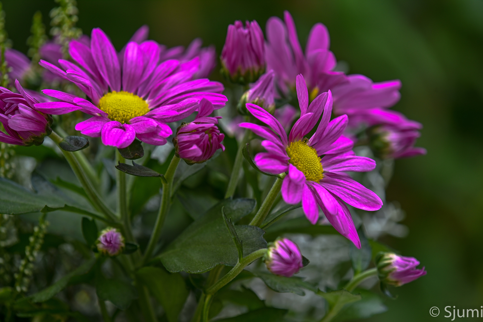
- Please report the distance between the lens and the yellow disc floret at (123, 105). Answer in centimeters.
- About 16 centimeters.
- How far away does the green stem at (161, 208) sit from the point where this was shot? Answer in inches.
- About 6 inches.
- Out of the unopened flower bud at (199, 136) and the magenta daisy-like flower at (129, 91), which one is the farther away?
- The magenta daisy-like flower.
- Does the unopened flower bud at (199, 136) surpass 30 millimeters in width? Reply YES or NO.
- NO.
